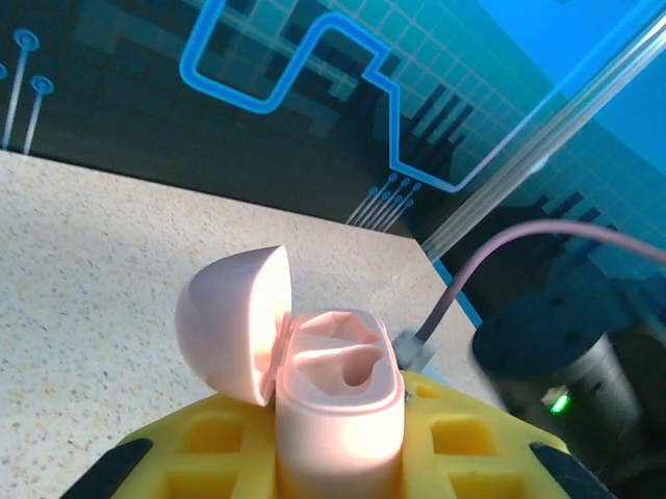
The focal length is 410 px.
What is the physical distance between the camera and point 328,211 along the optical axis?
729 mm

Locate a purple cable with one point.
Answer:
(477, 257)

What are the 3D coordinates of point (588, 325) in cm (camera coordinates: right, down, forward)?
(9.9, 3.0, 15.5)

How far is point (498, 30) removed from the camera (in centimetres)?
57.7

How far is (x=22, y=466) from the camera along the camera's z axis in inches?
10.38

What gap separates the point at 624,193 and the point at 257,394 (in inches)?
32.79

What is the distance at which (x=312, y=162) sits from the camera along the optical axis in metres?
0.627

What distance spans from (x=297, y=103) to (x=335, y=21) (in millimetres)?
110

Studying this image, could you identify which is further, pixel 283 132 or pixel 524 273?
pixel 524 273

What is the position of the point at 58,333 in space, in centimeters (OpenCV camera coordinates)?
(-22.8, 7.0, 33.3)

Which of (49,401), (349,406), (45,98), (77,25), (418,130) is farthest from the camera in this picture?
(418,130)

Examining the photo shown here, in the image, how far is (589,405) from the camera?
0.149 meters

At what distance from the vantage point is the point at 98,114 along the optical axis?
442mm

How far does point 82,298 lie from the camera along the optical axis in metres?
0.365

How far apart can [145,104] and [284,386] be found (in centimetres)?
47.6

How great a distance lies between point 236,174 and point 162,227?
0.142m

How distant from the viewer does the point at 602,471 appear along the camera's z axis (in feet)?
0.516

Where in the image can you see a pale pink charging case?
(338,388)

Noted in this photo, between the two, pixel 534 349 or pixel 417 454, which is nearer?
pixel 417 454
